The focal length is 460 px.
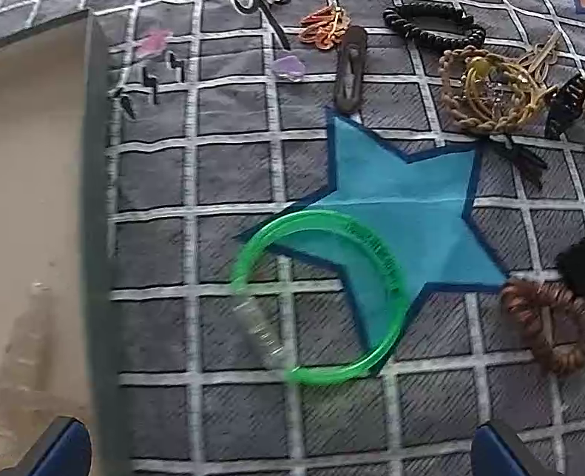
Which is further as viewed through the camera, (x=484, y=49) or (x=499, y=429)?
(x=484, y=49)

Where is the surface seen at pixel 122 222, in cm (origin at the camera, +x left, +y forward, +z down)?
(8.5, 21.8, -0.9)

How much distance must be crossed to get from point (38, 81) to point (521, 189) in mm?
291

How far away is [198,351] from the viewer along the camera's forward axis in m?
0.196

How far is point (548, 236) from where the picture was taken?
21.9 cm

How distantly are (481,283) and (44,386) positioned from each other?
0.216 metres

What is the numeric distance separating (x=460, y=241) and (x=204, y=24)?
19.9 centimetres

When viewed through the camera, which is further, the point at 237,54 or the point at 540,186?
the point at 237,54

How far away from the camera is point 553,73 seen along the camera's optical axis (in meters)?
0.260

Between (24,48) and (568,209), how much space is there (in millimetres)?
334

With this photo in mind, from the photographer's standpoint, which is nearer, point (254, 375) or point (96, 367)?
point (96, 367)

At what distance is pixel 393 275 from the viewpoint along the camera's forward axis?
0.686 feet

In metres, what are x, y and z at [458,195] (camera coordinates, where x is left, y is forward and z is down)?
(-0.085, 0.224, -0.023)

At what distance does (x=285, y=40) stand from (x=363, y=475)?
0.783ft

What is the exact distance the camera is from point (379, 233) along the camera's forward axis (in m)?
0.217

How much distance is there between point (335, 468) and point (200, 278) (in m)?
0.106

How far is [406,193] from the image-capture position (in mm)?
224

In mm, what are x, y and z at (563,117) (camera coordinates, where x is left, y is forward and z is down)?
(-161, 233, -76)

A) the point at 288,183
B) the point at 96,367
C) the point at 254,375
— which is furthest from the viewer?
the point at 288,183

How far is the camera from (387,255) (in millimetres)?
212

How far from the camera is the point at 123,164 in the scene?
22.7cm

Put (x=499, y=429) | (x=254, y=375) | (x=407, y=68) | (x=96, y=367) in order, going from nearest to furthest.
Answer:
(x=499, y=429) < (x=96, y=367) < (x=254, y=375) < (x=407, y=68)

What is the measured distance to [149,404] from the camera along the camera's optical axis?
0.188m
